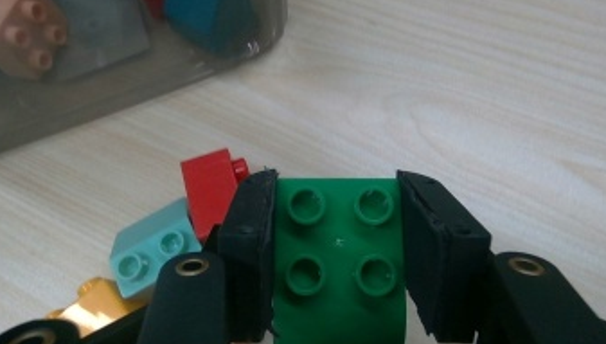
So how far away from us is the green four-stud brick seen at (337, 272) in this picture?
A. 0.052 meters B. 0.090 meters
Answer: B
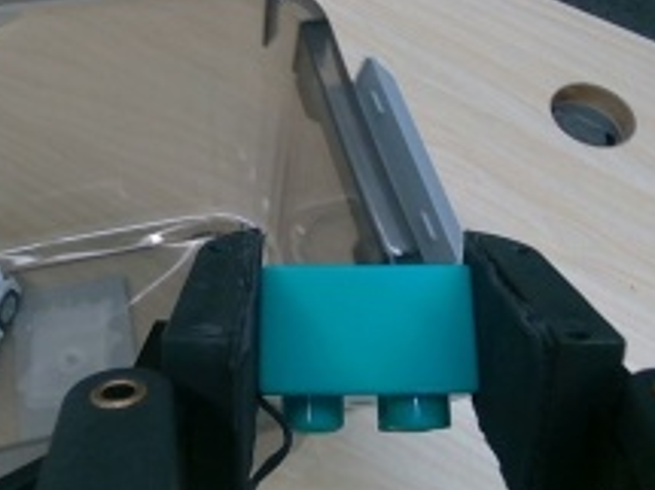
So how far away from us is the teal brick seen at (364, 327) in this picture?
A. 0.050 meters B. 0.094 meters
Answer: B
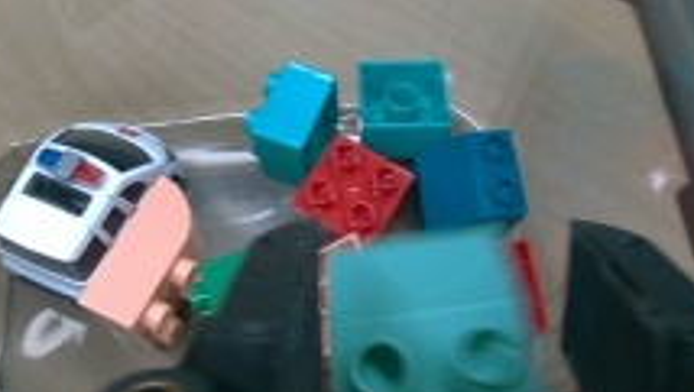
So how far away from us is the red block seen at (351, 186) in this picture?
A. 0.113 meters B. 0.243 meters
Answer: B
